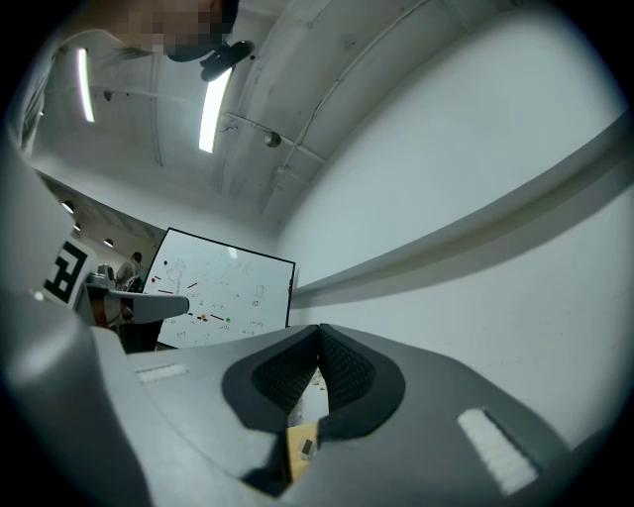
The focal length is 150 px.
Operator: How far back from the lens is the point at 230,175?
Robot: 208.9 centimeters
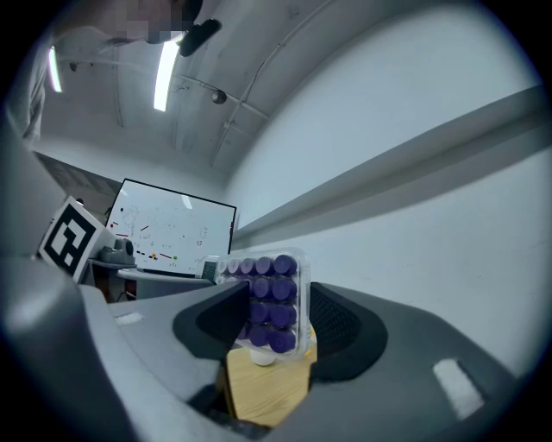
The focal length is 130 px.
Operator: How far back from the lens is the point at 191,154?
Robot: 234.3 centimeters
